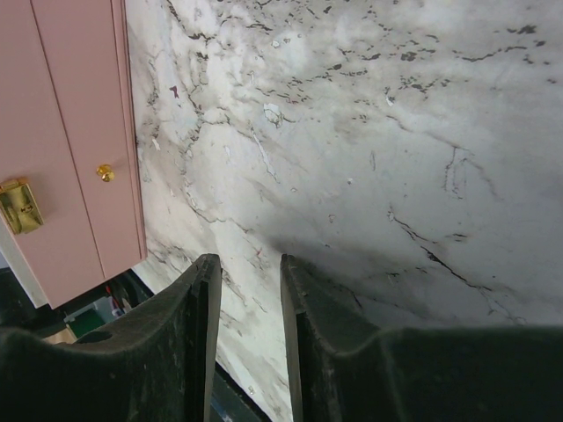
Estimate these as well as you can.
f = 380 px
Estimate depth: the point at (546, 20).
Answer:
That's 6.3cm.
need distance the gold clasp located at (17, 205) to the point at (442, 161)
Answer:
19.7cm or so.
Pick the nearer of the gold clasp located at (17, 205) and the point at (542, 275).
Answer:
Pretty sure it's the point at (542, 275).
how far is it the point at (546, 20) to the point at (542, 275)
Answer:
4.9cm
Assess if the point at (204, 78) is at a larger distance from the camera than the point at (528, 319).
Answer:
Yes
